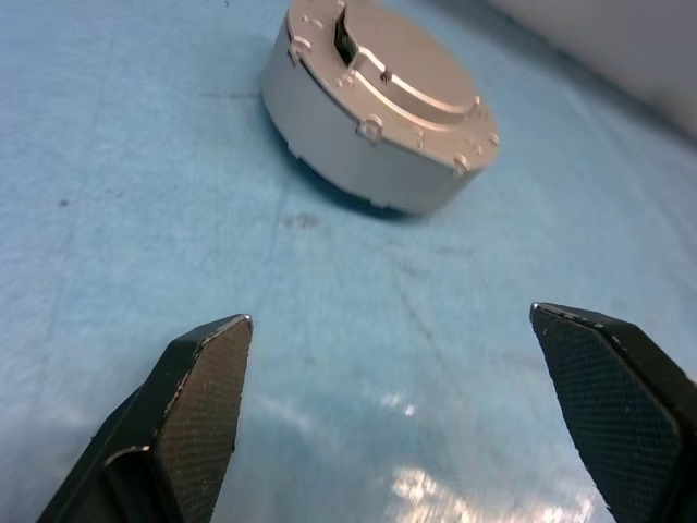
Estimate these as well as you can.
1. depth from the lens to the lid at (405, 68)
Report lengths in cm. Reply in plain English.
The camera is separated from the lid at (405, 68) by 16.0 cm.
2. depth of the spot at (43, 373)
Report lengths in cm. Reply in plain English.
The camera is separated from the spot at (43, 373) by 9.8 cm.
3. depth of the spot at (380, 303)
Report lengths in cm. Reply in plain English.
The camera is separated from the spot at (380, 303) by 15.0 cm.
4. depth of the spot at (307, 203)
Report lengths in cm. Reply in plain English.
The camera is separated from the spot at (307, 203) by 16.3 cm.
